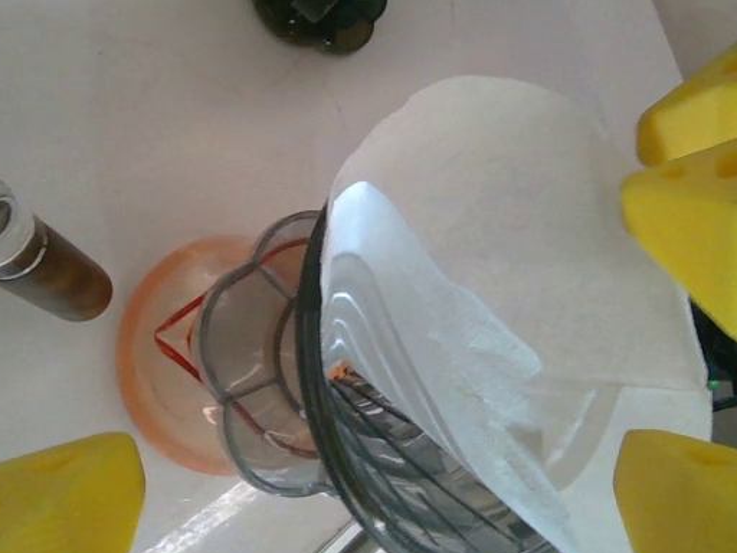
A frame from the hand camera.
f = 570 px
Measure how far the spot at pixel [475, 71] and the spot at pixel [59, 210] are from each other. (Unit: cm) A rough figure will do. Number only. 29
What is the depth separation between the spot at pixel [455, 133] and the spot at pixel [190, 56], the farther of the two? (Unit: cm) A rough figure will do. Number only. 15
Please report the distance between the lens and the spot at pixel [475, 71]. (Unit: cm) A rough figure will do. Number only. 39
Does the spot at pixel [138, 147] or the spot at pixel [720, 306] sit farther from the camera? spot at pixel [138, 147]
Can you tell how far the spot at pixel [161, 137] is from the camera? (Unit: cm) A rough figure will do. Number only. 26
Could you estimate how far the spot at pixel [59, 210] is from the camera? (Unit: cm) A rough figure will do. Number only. 23
